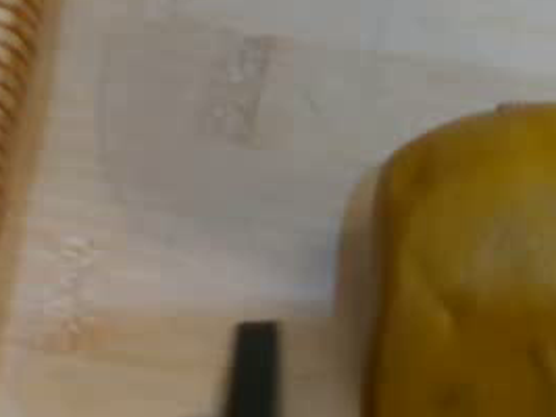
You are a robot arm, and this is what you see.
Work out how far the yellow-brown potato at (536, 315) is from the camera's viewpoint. ~19.1 cm
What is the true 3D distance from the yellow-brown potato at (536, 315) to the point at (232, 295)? ~7.3 cm
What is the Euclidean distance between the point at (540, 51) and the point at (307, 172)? ~5.3 cm
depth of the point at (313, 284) ~24.4 cm
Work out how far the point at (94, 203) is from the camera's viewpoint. ~25.2 cm
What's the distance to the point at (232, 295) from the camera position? ~24.5 cm
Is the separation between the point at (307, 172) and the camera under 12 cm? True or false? false
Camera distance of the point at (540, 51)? ~25.0 cm
